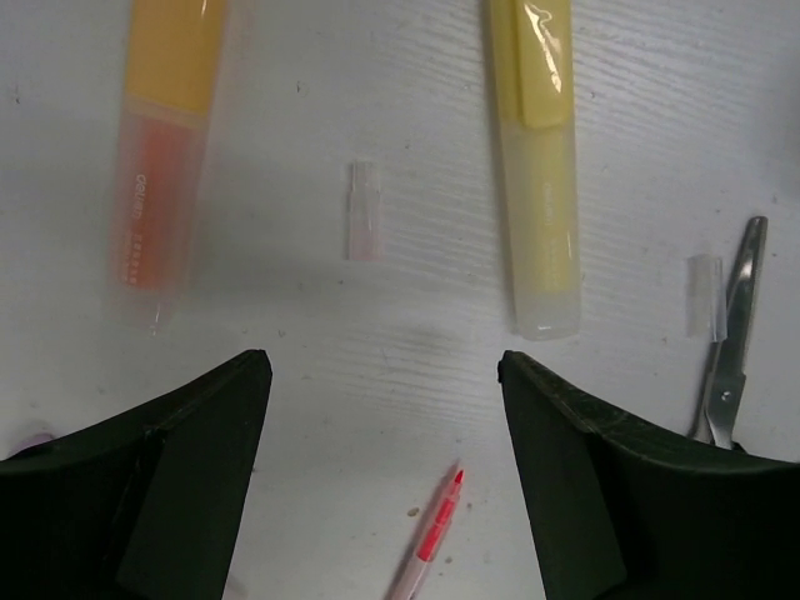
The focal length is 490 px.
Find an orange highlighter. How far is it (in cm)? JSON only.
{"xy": [176, 34], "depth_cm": 13.4}
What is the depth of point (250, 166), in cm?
16.2
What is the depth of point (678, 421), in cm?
20.5
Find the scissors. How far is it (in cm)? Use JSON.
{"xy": [723, 384], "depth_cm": 19.8}
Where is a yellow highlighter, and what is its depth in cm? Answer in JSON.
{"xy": [531, 30], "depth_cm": 14.1}
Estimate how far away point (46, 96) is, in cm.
15.1
